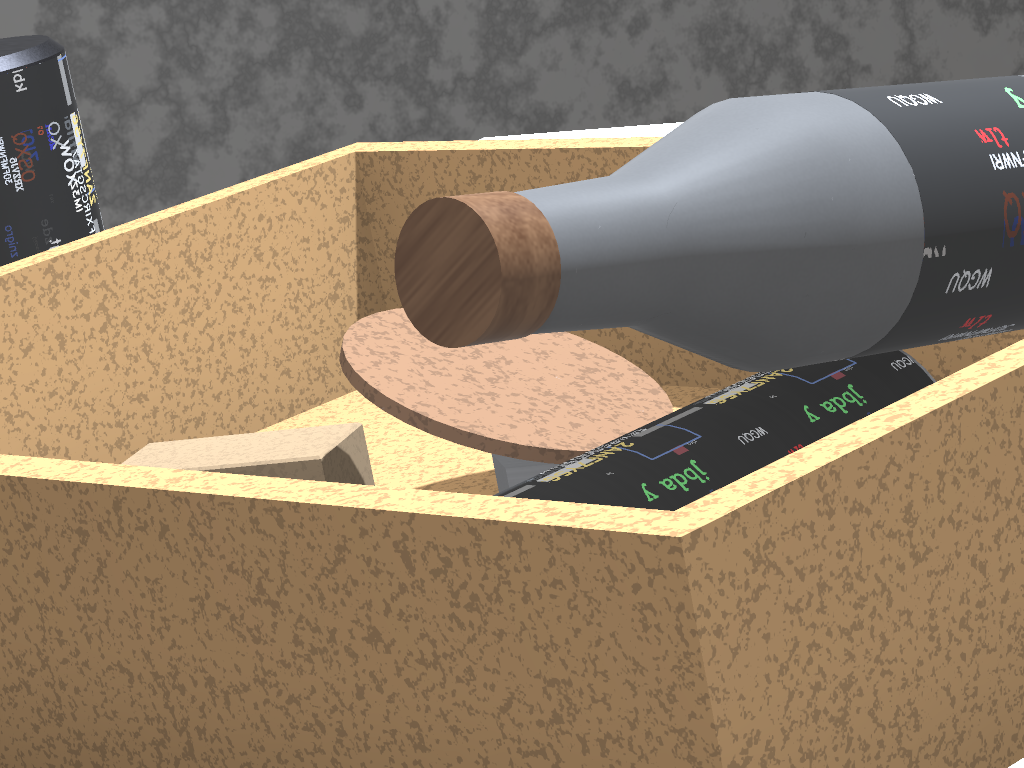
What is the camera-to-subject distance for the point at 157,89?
3696mm

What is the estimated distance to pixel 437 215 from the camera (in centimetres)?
67.7

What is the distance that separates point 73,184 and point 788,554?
20.54 inches

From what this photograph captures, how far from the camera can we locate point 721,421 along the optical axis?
750mm

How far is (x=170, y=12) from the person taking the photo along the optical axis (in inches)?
145.47

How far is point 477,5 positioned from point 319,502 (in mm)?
3264

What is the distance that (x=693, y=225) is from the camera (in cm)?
70.5

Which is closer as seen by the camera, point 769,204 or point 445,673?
point 445,673

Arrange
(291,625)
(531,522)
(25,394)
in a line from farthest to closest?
(25,394) > (291,625) > (531,522)

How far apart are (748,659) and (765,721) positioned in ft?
0.041

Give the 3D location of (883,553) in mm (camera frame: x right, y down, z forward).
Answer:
(69, 32, 639)

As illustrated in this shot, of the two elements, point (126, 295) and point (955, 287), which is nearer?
point (955, 287)

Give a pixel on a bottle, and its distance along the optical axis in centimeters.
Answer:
(753,233), 71.1 centimeters

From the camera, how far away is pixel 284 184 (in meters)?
1.045

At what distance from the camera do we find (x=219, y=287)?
3.374 feet

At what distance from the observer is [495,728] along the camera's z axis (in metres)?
0.649

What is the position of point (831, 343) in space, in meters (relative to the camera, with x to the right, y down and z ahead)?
(0.069, -0.009, 0.735)

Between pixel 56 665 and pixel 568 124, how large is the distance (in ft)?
10.696
